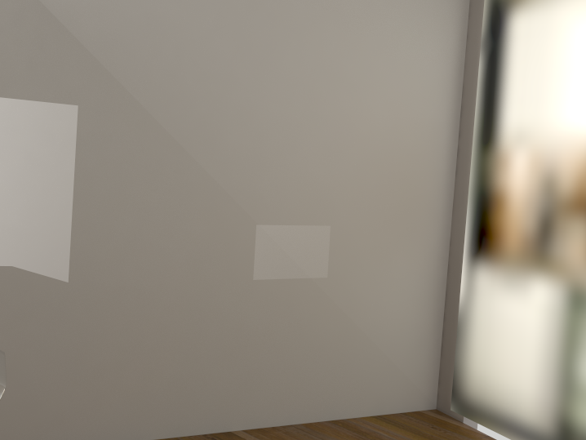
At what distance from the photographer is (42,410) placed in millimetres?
3482

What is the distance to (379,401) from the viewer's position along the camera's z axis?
4.40m

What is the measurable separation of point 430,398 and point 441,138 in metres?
1.63

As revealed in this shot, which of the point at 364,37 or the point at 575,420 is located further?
the point at 364,37

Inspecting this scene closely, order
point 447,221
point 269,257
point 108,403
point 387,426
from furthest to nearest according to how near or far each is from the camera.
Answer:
point 447,221 → point 387,426 → point 269,257 → point 108,403

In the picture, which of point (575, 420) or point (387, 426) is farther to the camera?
point (387, 426)

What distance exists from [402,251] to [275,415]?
1.22m

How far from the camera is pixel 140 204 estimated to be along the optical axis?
360 centimetres

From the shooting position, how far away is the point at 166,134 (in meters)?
3.63

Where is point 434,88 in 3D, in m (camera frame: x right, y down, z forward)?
(0.87, -0.80, 4.38)

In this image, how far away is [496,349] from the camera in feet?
13.6

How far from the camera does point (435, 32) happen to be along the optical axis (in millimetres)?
4348

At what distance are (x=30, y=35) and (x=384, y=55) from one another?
6.44 feet

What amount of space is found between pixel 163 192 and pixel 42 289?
0.74 metres

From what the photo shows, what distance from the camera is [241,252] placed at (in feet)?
12.7

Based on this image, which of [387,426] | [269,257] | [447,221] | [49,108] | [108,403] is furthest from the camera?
[447,221]

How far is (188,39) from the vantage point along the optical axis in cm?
364

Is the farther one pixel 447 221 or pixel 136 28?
pixel 447 221

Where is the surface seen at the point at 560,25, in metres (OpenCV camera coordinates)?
(1.42, -1.03, 3.78)

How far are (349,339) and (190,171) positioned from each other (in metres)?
1.39

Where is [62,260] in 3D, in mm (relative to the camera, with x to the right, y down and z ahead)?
(-1092, 188, 3456)

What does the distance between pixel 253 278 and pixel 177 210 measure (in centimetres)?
57

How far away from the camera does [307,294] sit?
410 cm
